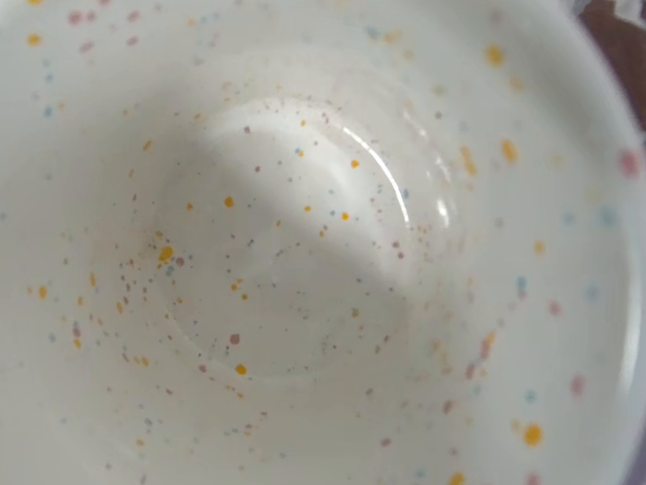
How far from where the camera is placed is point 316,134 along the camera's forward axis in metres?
0.131

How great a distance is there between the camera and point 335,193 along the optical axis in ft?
0.446

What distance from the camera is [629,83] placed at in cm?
15.3

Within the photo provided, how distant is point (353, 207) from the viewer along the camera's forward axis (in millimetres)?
136
